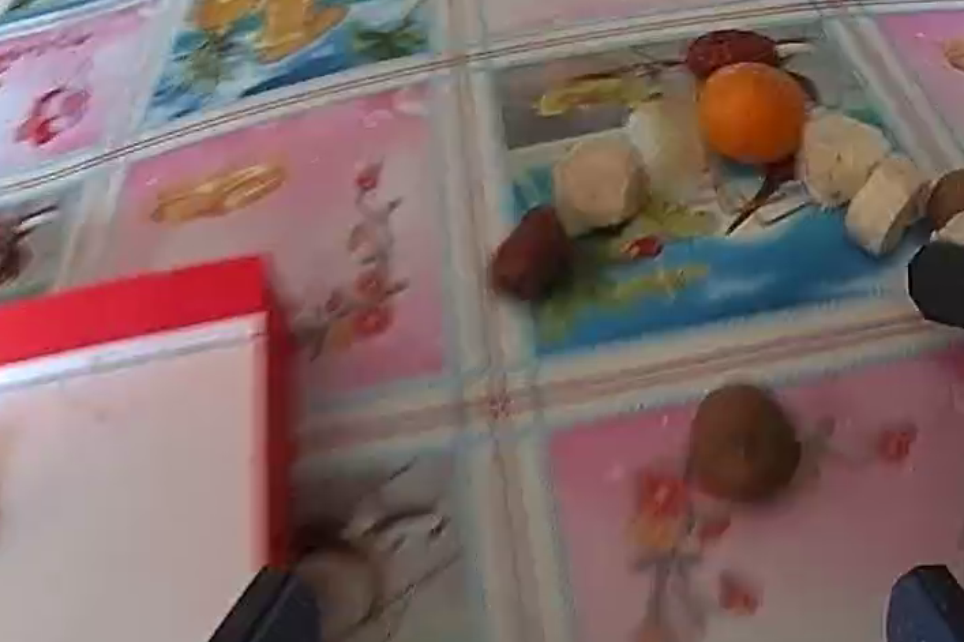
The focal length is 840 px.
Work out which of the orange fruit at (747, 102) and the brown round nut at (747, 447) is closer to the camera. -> brown round nut
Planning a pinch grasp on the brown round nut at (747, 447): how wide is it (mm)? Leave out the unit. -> 24
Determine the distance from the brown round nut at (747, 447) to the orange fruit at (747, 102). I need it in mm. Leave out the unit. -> 106
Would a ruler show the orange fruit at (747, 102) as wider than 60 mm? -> no
